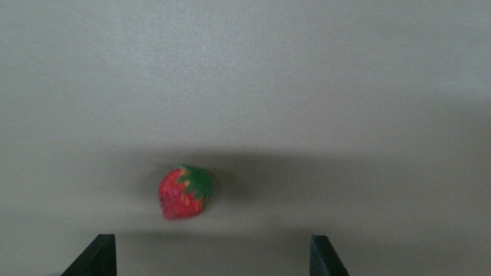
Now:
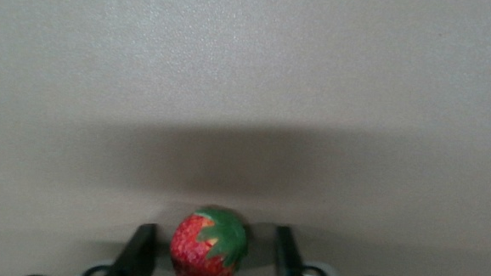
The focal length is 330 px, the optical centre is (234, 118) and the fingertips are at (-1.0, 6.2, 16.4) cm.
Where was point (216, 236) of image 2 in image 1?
[189, 180]
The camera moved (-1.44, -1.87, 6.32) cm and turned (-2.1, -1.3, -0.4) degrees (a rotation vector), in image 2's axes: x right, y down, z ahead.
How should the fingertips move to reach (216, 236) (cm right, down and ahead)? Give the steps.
In image 1: (189, 180)
Lens distortion: small
Corrected for the turn = (189, 180) rotated by (2.1, 1.3, 0.4) degrees = (196, 167)
Shift in y = 167 - 236 = -69 px
Pixels from centre = 167 - 118 = 49 px
Depth = (focal length * move down - pixels from centre * move ahead) / shift = (330 * (-1.87) - 49 * 6.32) / (-69) = (-617.1 - 309.68) / (-69) = -926.78 / (-69) = 13.4 cm
Right of the camera = (x - centre x) * depth / focal length = (216 - 234) * 13.4 / 330 = -0.7 cm
Down from the camera = (y - centre y) * depth / focal length = (236 - 118) * 13.4 / 330 = 4.8 cm
Offset = (right, down, depth) - fingertips = (-0.7, 4.8, 13.4) - (-1.0, 6.2, 16.4) = (0.3, -1.4, -3.0) cm
Is that point where the fingertips would close? maybe
